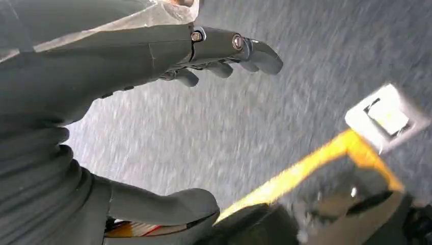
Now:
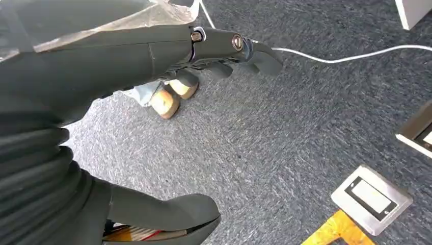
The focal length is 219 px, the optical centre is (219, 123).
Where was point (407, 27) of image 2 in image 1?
out of view
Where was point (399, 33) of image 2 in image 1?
out of view
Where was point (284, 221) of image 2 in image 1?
[294, 137]
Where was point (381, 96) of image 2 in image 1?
out of view
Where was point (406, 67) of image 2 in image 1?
out of view
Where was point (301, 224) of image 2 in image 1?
[310, 140]
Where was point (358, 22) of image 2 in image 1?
out of view
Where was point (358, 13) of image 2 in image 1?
out of view
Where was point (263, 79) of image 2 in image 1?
out of view
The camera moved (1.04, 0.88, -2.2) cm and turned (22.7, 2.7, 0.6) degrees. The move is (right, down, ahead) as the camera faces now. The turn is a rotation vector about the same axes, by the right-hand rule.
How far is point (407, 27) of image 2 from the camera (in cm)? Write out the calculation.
In image 1: out of view, so can't triangulate
Depth by eye ≈ 59.7 cm
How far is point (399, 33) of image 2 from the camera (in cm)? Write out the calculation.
In image 1: out of view, so can't triangulate
Depth by eye ≈ 60.8 cm
